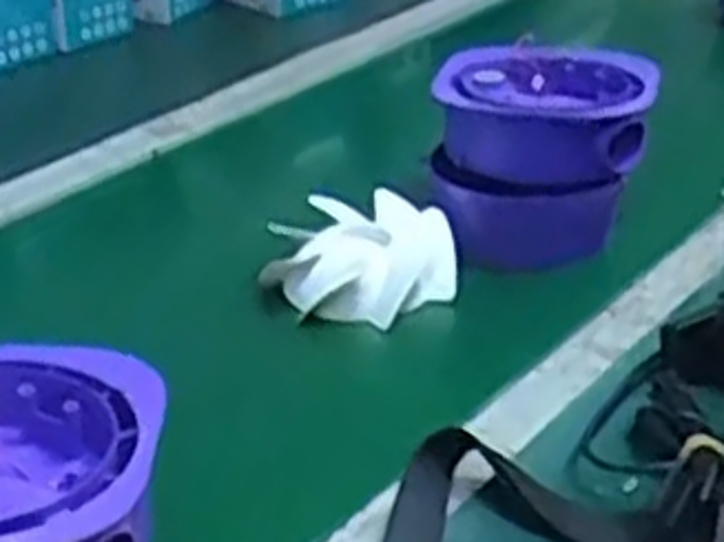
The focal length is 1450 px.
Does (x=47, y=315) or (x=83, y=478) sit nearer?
(x=83, y=478)

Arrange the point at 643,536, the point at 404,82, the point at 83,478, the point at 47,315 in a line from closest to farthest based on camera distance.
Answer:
1. the point at 83,478
2. the point at 643,536
3. the point at 47,315
4. the point at 404,82

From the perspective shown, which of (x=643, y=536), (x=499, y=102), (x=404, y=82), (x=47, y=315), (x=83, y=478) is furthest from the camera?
(x=404, y=82)

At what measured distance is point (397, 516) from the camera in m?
0.64

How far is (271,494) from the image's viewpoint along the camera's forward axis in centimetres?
130.8

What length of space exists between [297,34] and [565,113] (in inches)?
21.53

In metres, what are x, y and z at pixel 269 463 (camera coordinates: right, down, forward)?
(-0.083, 0.173, 1.301)

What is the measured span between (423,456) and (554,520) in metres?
0.07

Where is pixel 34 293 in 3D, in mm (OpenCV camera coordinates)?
(-281, 19, 1242)

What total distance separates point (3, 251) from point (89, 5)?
0.23 meters

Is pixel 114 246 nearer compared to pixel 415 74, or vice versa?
pixel 114 246

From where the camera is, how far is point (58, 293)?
1.25 metres

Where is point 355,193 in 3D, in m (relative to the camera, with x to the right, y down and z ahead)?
(-0.006, -0.075, 1.405)

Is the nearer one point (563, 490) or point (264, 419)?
point (563, 490)

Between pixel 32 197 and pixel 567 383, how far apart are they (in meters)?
0.45

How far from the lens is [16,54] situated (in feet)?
4.04

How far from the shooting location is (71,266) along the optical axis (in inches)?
49.12

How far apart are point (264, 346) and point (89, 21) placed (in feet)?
1.07

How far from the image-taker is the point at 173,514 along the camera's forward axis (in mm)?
1286

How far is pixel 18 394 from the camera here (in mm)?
602

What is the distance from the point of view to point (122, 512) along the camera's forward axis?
21.34 inches

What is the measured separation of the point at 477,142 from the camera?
0.95 metres

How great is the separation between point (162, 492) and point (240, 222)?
10.14 inches
